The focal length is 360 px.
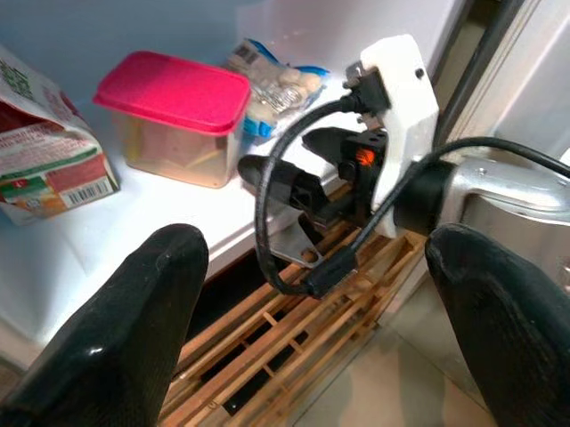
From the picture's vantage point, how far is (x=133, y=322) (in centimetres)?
6.0

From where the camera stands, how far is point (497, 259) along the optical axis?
0.239 feet

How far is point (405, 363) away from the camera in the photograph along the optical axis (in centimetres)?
89.2

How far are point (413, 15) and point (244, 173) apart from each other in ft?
0.746

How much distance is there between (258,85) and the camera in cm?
38.1

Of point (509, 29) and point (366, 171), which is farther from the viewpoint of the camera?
point (509, 29)

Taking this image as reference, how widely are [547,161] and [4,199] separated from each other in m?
0.327

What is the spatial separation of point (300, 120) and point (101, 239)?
0.169m

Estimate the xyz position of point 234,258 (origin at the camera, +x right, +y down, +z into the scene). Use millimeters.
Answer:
(-43, 36, 291)

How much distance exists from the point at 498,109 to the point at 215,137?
0.817ft

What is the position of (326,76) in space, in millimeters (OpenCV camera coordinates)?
(46, -163, 429)

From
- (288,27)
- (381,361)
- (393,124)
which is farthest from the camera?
(381,361)

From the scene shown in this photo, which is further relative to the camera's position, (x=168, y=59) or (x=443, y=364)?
(x=443, y=364)

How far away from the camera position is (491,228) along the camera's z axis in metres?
0.185

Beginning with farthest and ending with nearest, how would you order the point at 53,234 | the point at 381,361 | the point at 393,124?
the point at 381,361 > the point at 53,234 > the point at 393,124

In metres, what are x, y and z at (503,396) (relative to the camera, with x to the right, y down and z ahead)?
(0.041, 0.034, 0.068)

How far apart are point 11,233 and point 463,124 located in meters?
0.380

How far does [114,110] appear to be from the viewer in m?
0.252

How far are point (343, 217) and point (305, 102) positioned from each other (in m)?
0.193

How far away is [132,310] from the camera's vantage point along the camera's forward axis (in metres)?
0.061

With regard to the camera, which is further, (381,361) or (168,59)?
(381,361)

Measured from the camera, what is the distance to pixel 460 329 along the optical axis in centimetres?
8.2

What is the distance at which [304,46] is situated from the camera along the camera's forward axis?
43.7 centimetres
